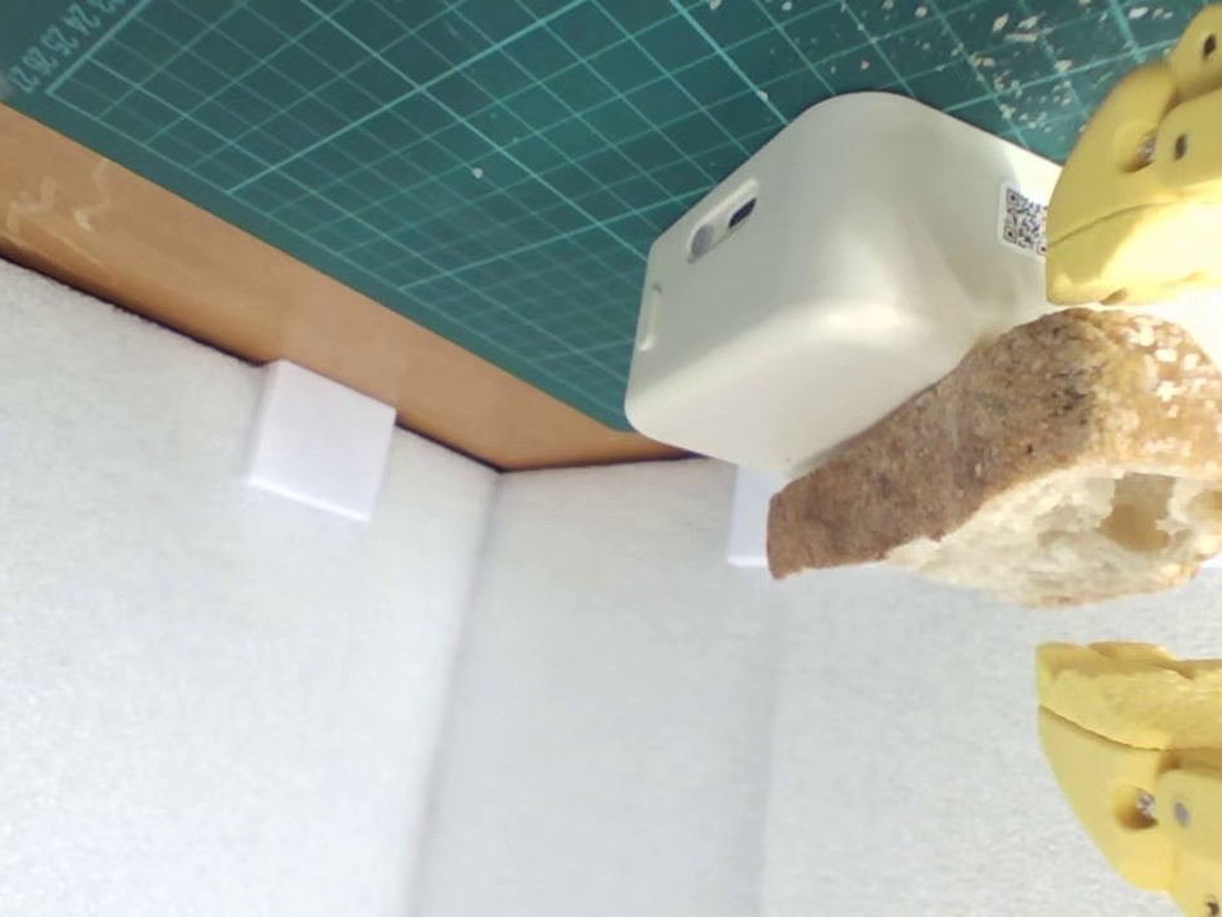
<question>In the real world, how wide is the white rounded-corner plastic box at (850, 263)? Use a full sentence.</question>
<answer>A gripper closing on the white rounded-corner plastic box at (850, 263) needs an opening of about 7.6 centimetres.</answer>
<question>How far away does the white rounded-corner plastic box at (850, 263) sit from the point where this was shot? Use a full sentence.</question>
<answer>The camera depth at the white rounded-corner plastic box at (850, 263) is 21.3 centimetres.</answer>
